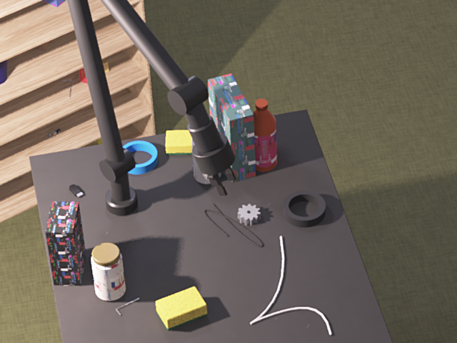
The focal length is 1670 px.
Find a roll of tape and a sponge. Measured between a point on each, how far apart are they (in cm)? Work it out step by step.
Roll of tape: pixel (304, 219), depth ≈ 395.0 cm
Sponge: pixel (181, 308), depth ≈ 374.5 cm
Difference in the image plane ≈ 34.3 cm
Depth difference = 395.0 - 374.5 = 20.5 cm
Total distance = √(difference in the image plane² + depth difference²) = √(34.3² + 20.5²) = 40.0 cm
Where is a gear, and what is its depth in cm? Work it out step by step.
Position in the image: (248, 214)
Edge pixels: (238, 214), (260, 214)
Size in the image = 260 - 238 = 22 px
Physical size ≈ 5.3 cm
Distance from the camera = focal length × physical size / size in the image = 1670 × 5.3 / 22 = 402.3 cm
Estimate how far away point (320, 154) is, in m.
4.144
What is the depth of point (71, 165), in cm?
415.0
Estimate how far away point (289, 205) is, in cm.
400.3
